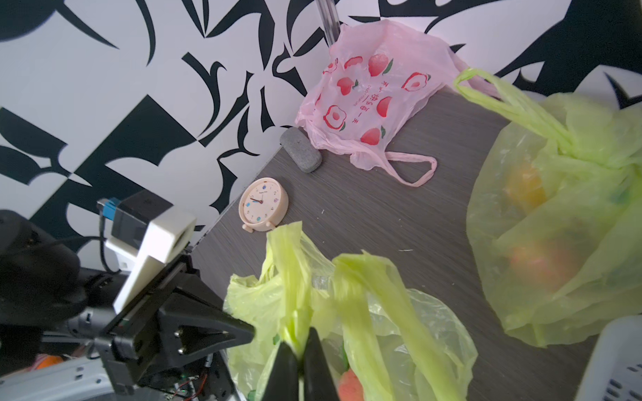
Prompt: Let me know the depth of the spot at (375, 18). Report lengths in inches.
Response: about 22.4 inches

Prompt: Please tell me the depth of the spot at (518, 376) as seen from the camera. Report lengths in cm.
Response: about 30.8 centimeters

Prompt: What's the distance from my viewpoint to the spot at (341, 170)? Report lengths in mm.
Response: about 553 millimeters

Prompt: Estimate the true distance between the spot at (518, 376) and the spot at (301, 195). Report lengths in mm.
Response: about 448 millimeters

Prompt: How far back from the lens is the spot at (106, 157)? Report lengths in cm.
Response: about 45.8 centimeters

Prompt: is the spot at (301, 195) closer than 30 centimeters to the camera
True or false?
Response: false

